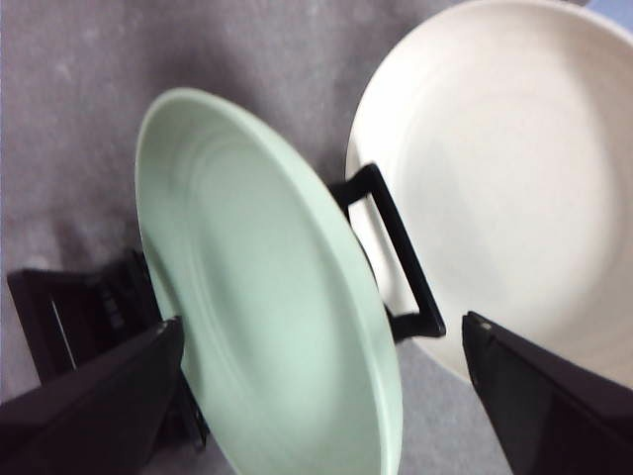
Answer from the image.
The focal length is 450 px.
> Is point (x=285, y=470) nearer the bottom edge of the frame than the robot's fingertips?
Yes.
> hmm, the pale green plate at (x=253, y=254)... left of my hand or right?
Left.
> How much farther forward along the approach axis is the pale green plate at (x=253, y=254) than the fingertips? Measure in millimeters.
73 millimeters.
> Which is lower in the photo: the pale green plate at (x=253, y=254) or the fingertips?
The fingertips.
